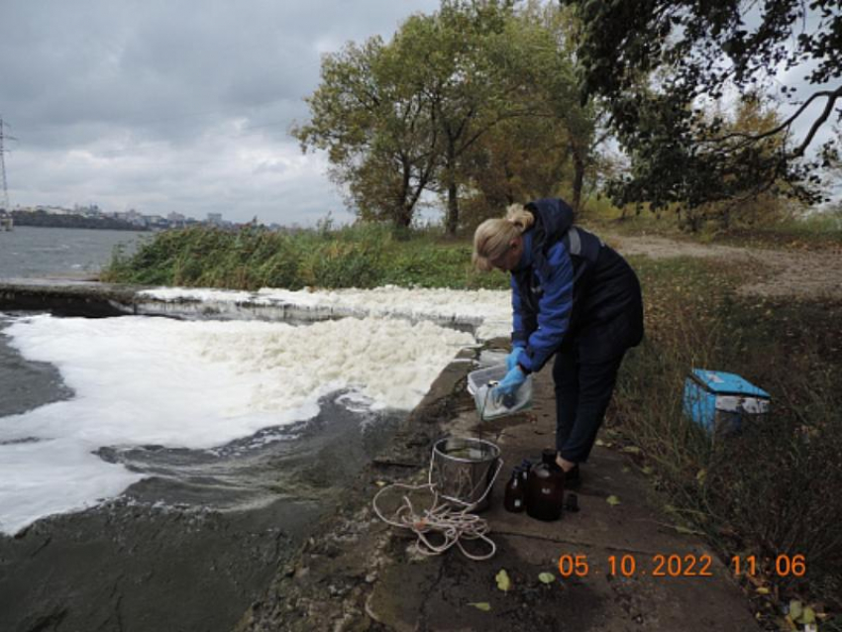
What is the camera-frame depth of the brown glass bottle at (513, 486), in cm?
240.6
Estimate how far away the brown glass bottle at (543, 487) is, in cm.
232.2
